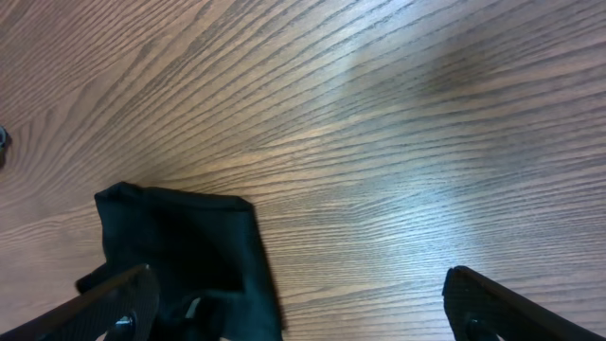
**What is the direct line distance between pixel (356, 83) and pixel (413, 71) (cm)? Tell me briefly.**
Just about 3.9 centimetres.

**Range to pixel (202, 132) (cm)? Answer in a sentence.**
It's roughly 29.1 centimetres from the lens.

**What's the length of the vector from pixel (178, 112) to pixel (202, 132) (cm)? Tell me briefly.**
Around 3.0 centimetres.

**Okay, pixel (178, 112) versus pixel (413, 71): which one's closer to the camera? Answer in a sentence.**
That would be pixel (413, 71).

**Is pixel (450, 258) at less than 50 centimetres from the camera? True or false?**
True.

**For this image, determine the depth of pixel (356, 83). Answer in cm. Answer in a sentence.**
I'd say 22.1 centimetres.

**depth from camera for pixel (458, 303)
Answer in cm. Tell me briefly.**
About 8.7 centimetres from the camera.

**Depth of pixel (351, 245) from the viewer (cm)? Answer in a sentence.**
That's 28.6 centimetres.

